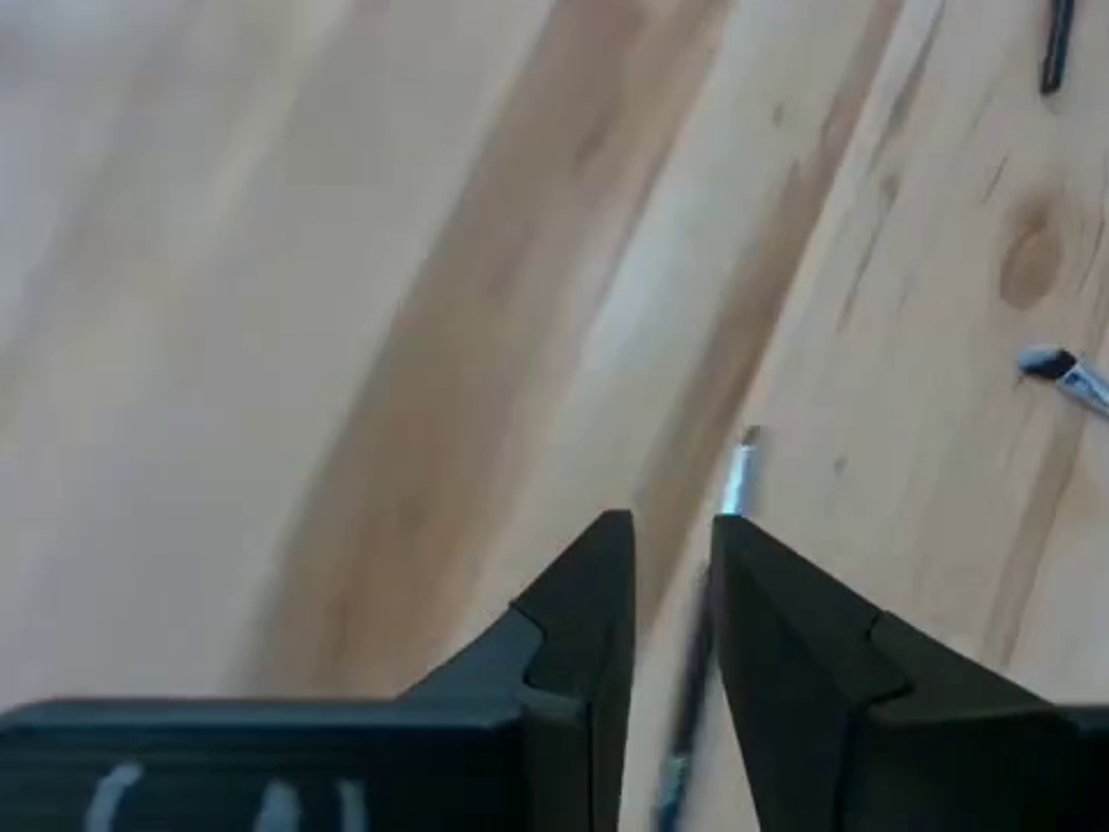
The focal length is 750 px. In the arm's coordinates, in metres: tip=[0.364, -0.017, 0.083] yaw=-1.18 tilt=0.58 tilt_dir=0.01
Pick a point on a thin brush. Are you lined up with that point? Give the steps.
Thin brush: pixel (1045, 361)
Where the gripper would land: (587, 558)
Error right in the image ≈ 0.130 m
Error up in the image ≈ 0.056 m
Image right, in the arm's axes = (cos(yaw), sin(yaw)) = (cos(-1.18), sin(-1.18)) = (0.381, -0.925)
Image up, in the arm's axes = (-sin(yaw), cos(yaw)) = (0.925, 0.381)
Move = error right · image right + error up · image up = 0.130 · (0.381, -0.925) + 0.056 · (0.925, 0.381) = (0.101, -0.099) m
New position = tip + move = (0.364, -0.017) + (0.101, -0.099) = (0.465, -0.116) m
Distance to move = √(0.101² + (-0.099)²) = 0.141 m
Lined up (within 0.02 m)? 0.141 ≥ 0.02, so no
